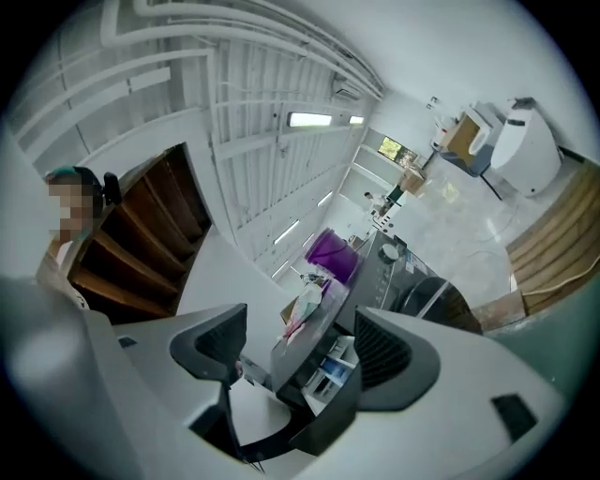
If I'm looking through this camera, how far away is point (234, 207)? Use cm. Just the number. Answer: 225.4
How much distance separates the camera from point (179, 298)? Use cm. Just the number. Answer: 127.5
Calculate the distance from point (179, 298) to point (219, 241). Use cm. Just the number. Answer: 91.9
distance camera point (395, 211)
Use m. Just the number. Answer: 2.409
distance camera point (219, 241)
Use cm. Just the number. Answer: 187.1
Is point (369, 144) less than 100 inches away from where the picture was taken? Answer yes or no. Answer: no
